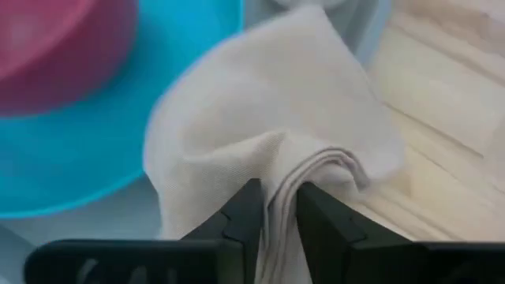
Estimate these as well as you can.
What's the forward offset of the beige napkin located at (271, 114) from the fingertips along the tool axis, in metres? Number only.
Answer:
0.032
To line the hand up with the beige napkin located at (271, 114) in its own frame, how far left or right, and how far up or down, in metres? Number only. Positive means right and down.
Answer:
-0.002, -0.023
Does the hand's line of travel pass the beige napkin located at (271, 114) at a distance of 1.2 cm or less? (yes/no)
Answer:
no
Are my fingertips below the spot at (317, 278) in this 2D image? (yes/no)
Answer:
no
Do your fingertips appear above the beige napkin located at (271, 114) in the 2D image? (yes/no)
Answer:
no
